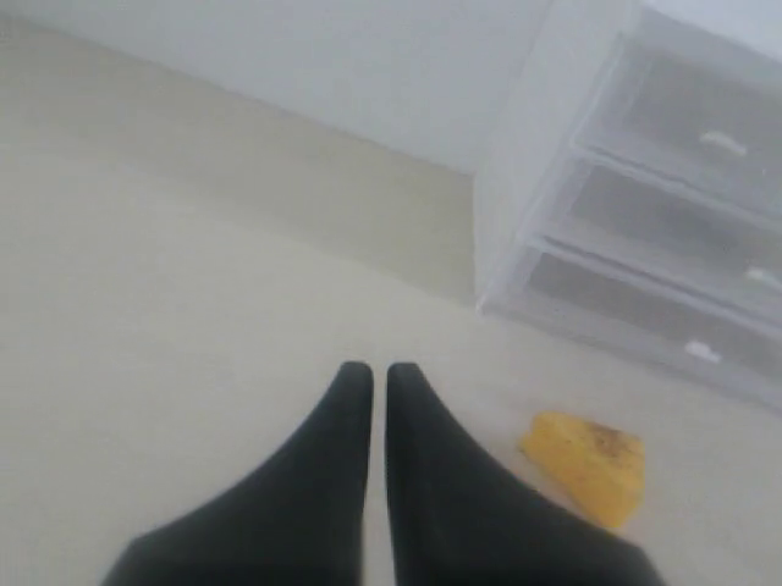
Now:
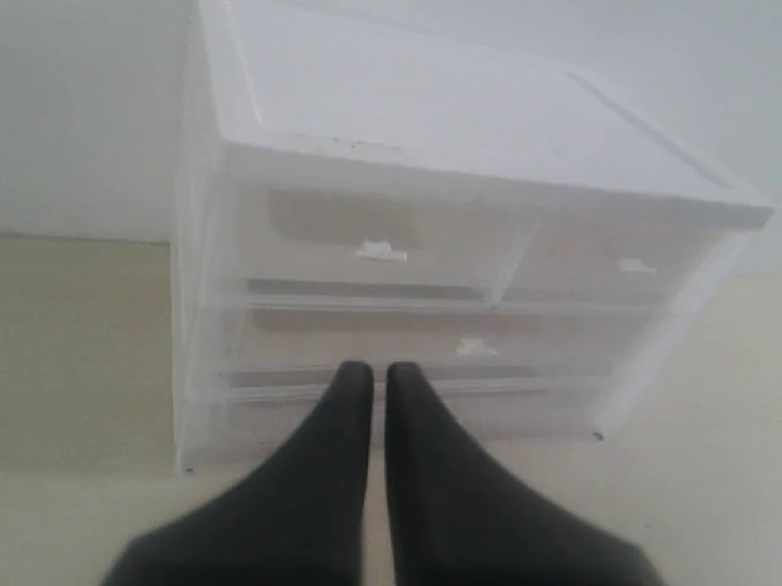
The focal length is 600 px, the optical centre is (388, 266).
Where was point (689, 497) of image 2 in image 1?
out of view
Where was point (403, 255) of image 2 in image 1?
[742, 151]
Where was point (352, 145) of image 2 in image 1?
[731, 41]
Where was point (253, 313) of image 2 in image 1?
[595, 175]
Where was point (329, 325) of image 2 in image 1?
[648, 207]
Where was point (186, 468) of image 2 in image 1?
[482, 312]
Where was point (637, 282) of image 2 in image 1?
out of view
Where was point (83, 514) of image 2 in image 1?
[414, 307]
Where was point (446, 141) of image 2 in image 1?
out of view
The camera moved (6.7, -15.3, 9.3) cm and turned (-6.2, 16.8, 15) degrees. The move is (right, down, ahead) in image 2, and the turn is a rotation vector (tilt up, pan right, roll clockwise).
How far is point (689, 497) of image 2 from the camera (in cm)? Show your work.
In image 1: out of view, so can't triangulate
Depth by eye: about 46.6 cm
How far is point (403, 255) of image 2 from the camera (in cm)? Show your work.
In image 1: (742, 151)
Lens distortion: small
With the camera's turn undone = (742, 151) rotated by (6.2, -16.8, -15) degrees = (499, 39)
Disparity in y = 39 - 255 = -216 px
Pixels from centre = 39 - 266 = -227 px
Depth = (focal length * move down - pixels from centre * move ahead) / disparity = (600 * (-15.3) - (-227) * 9.3) / (-216) = (-9180 - (-2111.1)) / (-216) = -7068.9 / (-216) = 32.7 cm
